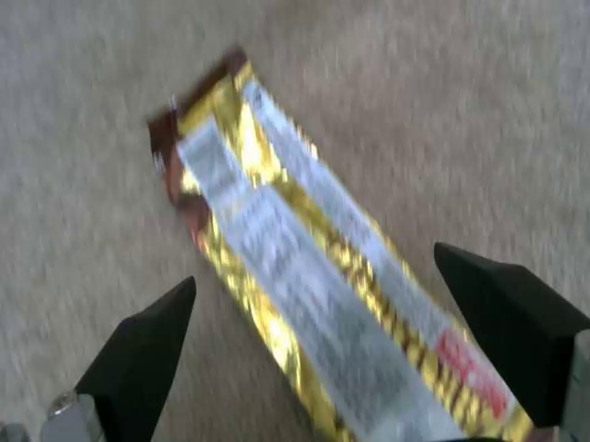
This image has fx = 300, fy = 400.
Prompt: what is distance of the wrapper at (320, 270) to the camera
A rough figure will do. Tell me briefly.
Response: I'd say 13cm.

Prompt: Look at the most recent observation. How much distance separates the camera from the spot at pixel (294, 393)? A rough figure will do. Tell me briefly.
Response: About 12cm from the camera.

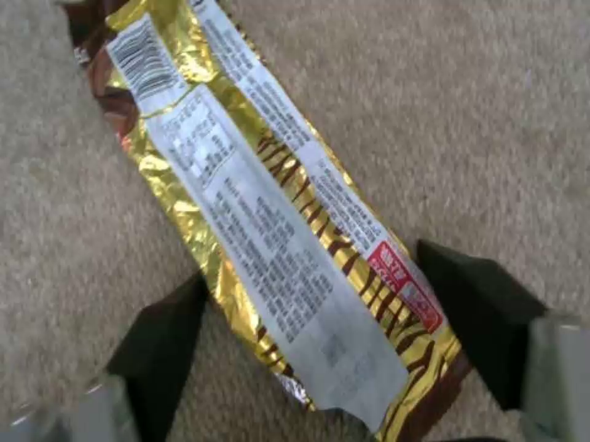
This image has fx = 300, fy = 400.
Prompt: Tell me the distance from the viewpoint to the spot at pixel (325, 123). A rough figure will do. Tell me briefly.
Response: Around 13cm.

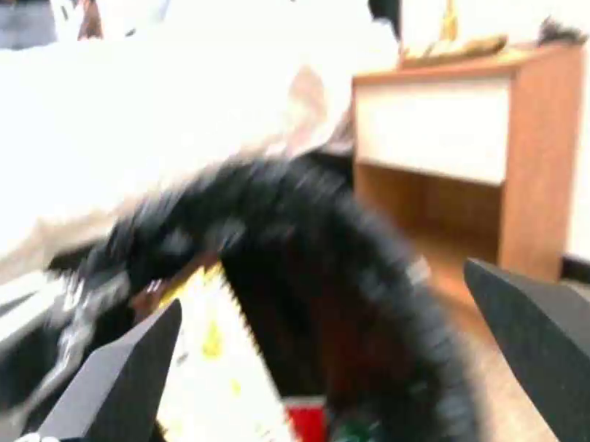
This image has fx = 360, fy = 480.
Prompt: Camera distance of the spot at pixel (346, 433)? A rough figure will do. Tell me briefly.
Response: About 32cm from the camera.

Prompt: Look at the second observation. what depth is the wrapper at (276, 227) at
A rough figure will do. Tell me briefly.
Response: Maybe 11cm.

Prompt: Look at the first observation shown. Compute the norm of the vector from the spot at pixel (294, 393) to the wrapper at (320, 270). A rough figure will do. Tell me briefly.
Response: Around 4cm, point to point.

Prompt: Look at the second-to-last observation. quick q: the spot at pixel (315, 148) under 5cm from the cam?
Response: no

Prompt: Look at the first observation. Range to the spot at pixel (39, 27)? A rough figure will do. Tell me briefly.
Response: Looks like 18cm.

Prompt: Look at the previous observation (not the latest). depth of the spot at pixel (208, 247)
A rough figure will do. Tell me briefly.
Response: Somewhere near 11cm.

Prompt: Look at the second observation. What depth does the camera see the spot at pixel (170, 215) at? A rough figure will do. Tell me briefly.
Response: It's 12cm away.

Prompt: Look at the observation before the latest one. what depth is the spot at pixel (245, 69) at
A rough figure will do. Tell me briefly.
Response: Around 13cm.

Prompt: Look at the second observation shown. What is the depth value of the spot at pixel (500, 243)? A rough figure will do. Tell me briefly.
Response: 12cm.

